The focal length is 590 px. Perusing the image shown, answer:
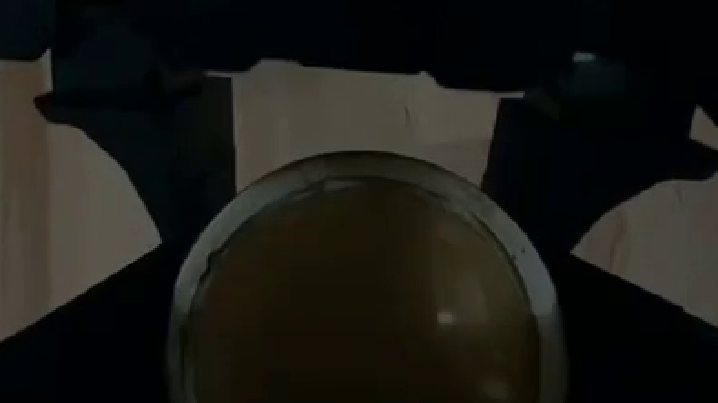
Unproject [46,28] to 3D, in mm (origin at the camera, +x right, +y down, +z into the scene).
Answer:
(-60, -33, 106)

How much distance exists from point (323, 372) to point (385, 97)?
252 mm

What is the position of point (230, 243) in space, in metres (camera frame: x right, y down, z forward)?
(-0.018, 0.006, 0.081)

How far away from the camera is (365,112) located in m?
0.317

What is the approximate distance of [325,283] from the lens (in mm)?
81

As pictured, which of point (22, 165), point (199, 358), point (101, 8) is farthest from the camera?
point (22, 165)

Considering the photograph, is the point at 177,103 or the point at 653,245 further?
the point at 653,245

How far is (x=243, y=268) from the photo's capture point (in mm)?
81

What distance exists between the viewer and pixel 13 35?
0.349 ft

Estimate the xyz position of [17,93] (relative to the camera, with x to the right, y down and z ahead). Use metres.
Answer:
(-0.195, -0.061, 0.313)

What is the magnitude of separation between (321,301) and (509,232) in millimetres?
27

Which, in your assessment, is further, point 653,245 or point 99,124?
point 653,245

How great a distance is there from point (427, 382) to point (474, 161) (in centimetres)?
24.3

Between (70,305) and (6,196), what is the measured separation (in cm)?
27.9

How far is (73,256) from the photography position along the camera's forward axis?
0.985 feet

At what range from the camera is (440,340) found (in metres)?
0.081

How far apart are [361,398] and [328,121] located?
24.6cm

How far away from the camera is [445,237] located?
3.25 inches

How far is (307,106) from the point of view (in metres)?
0.317

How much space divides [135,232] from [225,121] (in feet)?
0.561

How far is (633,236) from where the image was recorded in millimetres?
311

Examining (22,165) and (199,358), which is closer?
(199,358)

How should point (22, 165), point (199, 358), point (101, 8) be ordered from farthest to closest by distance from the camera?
1. point (22, 165)
2. point (101, 8)
3. point (199, 358)
